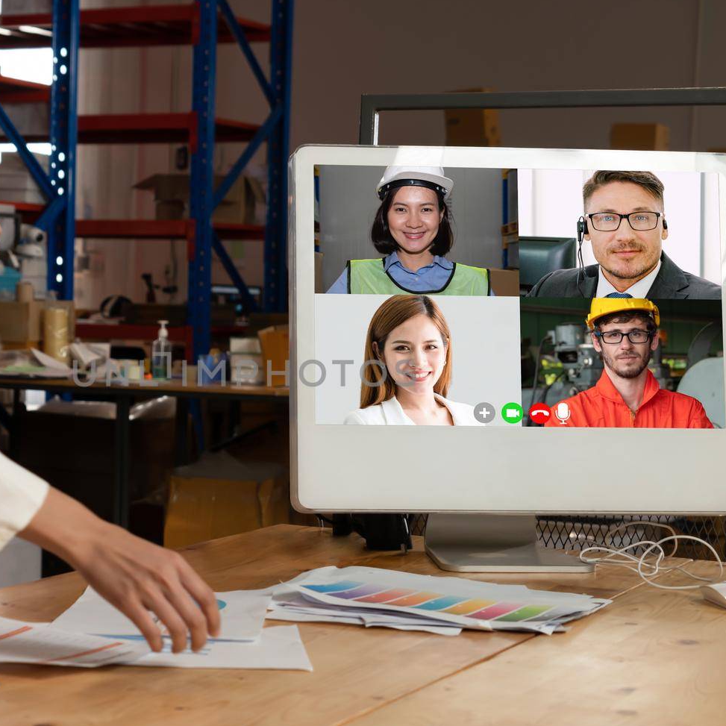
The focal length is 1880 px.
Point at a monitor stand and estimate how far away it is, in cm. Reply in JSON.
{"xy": [494, 545], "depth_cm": 192.9}
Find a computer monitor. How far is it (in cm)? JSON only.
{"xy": [514, 343], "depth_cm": 185.1}
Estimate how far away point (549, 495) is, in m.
1.86
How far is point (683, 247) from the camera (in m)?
1.89
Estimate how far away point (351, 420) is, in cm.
184.3
